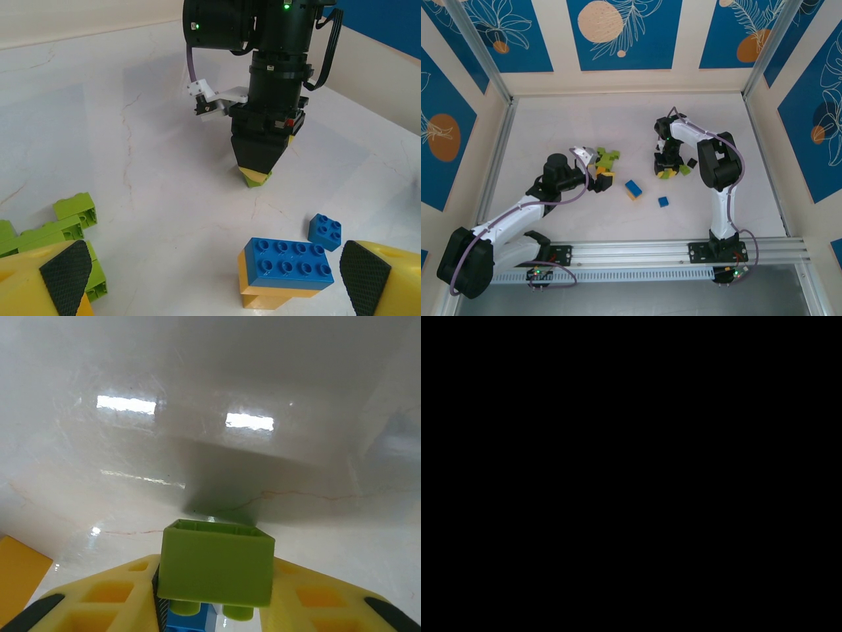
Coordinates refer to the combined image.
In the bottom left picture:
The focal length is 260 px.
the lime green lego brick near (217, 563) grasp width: 3.2 cm
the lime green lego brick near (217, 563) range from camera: 7.2 cm
